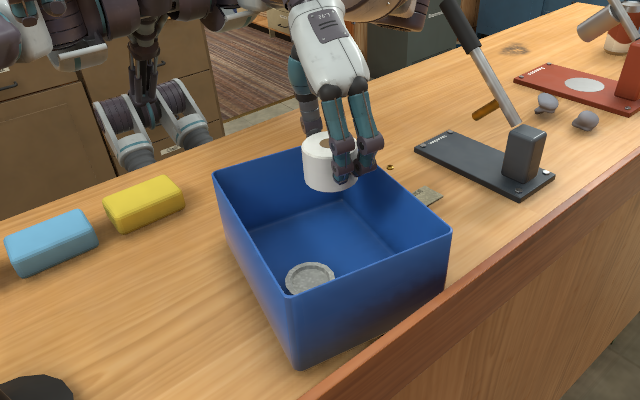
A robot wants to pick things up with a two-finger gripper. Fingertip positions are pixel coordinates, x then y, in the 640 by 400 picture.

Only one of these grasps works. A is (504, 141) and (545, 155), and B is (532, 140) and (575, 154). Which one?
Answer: A

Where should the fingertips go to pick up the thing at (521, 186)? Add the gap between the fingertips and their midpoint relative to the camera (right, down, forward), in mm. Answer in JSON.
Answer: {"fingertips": [[502, 141], [545, 157]], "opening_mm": 72, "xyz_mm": [318, -80, 739]}

